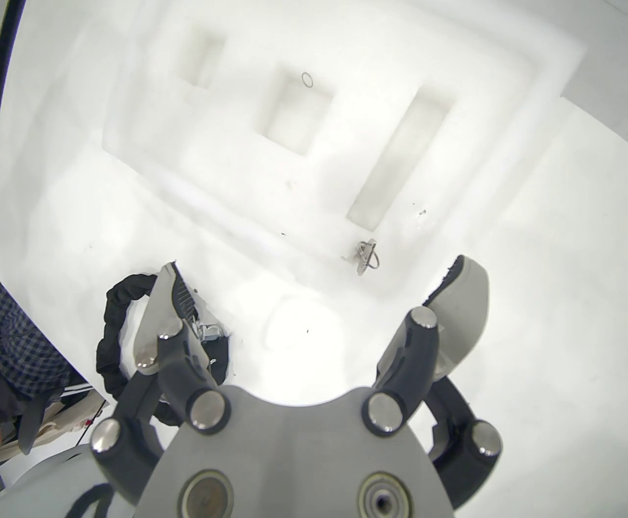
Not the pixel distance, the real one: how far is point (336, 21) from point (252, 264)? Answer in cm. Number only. 19.5
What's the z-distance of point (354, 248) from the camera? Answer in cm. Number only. 16.5
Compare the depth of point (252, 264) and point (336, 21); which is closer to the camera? point (336, 21)
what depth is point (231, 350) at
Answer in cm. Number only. 25.7
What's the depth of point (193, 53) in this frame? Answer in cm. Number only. 17.2
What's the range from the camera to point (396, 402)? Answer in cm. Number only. 5.6
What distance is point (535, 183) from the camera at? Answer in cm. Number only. 15.2
